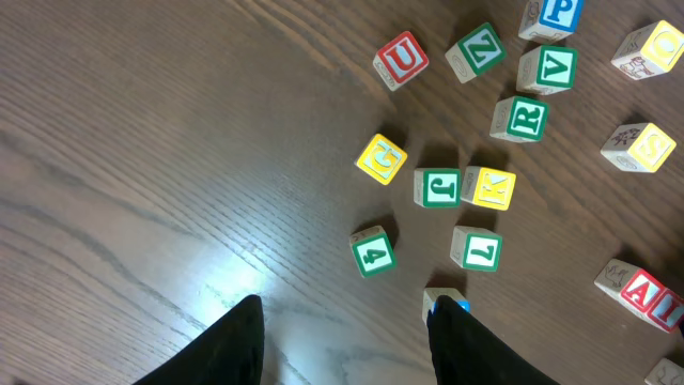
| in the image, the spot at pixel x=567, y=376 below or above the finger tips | Below. |
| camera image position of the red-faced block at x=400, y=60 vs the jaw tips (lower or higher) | Higher. |
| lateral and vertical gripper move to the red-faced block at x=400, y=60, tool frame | 0.04 meters to the right; 0.05 meters up. |
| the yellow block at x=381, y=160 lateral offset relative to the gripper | 0.03 meters to the right. |
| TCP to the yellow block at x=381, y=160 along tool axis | 0.18 meters. |
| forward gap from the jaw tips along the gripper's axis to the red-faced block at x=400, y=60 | 0.21 meters. |
